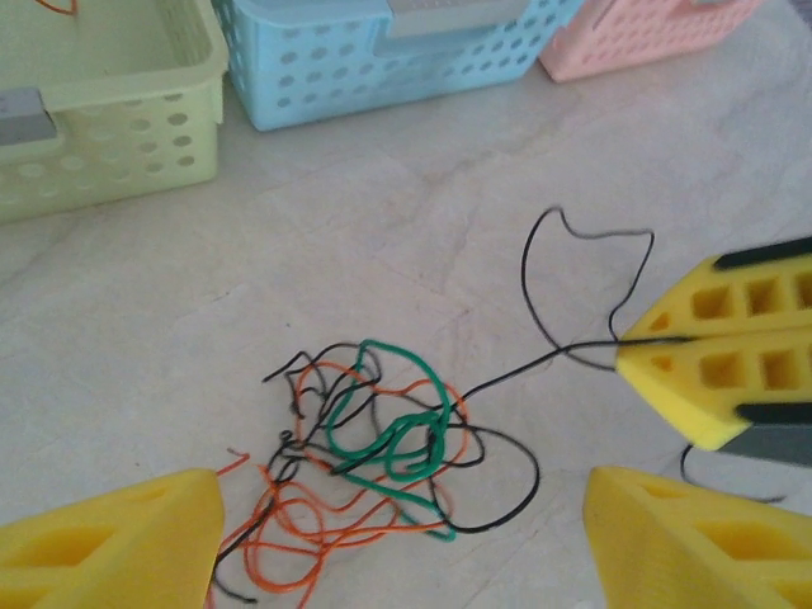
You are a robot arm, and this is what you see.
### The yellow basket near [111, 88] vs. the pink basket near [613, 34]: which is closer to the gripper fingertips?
yellow basket

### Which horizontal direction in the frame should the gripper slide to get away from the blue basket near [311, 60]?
right

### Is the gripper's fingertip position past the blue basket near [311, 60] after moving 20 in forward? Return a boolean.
true

